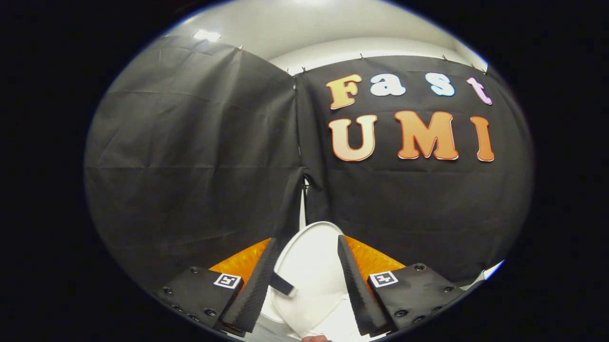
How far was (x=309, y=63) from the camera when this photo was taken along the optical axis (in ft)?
3.542

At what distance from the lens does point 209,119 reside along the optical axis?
58.9 centimetres

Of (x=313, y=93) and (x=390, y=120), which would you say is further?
(x=313, y=93)

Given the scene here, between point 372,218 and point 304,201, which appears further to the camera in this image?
point 304,201

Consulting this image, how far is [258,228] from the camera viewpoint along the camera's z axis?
0.859m

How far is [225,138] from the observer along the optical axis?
0.677 meters

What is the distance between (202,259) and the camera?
53.3 centimetres

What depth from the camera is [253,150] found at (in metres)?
0.826

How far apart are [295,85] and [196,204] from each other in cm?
119.8

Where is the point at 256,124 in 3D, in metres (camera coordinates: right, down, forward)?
(-0.307, -0.331, 0.825)

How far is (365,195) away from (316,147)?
522mm

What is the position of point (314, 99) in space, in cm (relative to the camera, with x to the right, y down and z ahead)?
(4.2, -66.8, 107.3)

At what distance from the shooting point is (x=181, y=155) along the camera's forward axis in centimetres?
49.4

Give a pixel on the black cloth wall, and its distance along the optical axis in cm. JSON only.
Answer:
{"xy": [190, 166], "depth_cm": 53.9}

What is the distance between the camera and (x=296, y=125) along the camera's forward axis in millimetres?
1105

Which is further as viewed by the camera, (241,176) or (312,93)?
(312,93)

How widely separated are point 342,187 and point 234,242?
0.796 meters

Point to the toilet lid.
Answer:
[311,270]

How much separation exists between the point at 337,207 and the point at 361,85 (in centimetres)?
101.0
